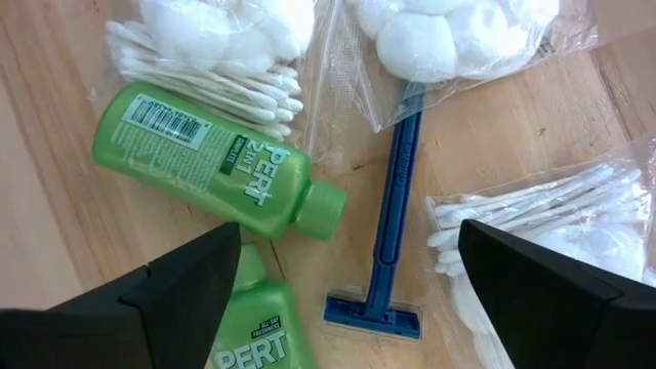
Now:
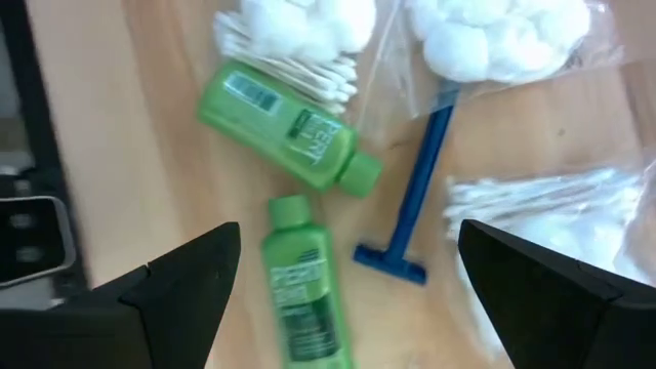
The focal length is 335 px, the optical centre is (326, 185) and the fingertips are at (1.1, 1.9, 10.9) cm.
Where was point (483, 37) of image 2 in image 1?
[445, 26]
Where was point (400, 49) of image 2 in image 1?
[349, 50]
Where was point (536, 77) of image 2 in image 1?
[509, 69]
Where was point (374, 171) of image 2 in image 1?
[337, 203]
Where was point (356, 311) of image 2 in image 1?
out of view
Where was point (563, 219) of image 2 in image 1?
[571, 231]
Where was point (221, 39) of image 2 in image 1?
[119, 56]
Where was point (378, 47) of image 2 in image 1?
[323, 49]
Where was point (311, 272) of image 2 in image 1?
[271, 349]
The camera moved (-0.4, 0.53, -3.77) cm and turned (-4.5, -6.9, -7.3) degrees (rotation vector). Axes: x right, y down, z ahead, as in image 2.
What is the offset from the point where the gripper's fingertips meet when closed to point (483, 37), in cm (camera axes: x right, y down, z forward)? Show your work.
Same point in image 1: (445, 26)
Lens distortion: small
Without the rotation = (445, 26) rotated by (4.5, 6.9, 7.3) degrees = (522, 3)
Disparity in x = 522 - 483 = 39 px
Pixels from centre = 522 - 326 = 196 px
Depth = (focal length · move right - pixels from centre · move ahead) / disparity = (335 · (-0.4) - 196 · (-3.77)) / 39 = (-134 - (-738.92)) / 39 = 604.92 / 39 = 15.5 cm
Right of the camera = (x - centre x) · depth / focal length = (483 - 326) · 15.5 / 335 = 7.3 cm
Down from the camera = (y - centre y) · depth / focal length = (37 - 185) · 15.5 / 335 = -6.8 cm
From the fingertips = (right, down, depth) - fingertips = (7.3, -6.8, 15.5) - (1.1, 1.9, 10.9) = (6.2, -8.7, 4.6) cm
Between the fingers? no
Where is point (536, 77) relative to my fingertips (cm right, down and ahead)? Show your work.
Same point in image 1: (509, 69)
Lens distortion: small
Without the rotation = (509, 69) rotated by (4.5, 6.9, 7.3) degrees = (589, 58)
Disparity in x = 589 - 536 = 53 px
Pixels from centre = 589 - 326 = 263 px
Depth = (focal length · move right - pixels from centre · move ahead) / disparity = (335 · (-0.4) - 263 · (-3.77)) / 53 = (-134 - (-991.51)) / 53 = 857.51 / 53 = 16.2 cm
Right of the camera ≈ 10.3 cm
Down from the camera ≈ -5.3 cm
From the fingertips = (right, down, depth) - fingertips = (10.3, -5.3, 16.2) - (1.1, 1.9, 10.9) = (9.2, -7.2, 5.3) cm
Between the fingers? no
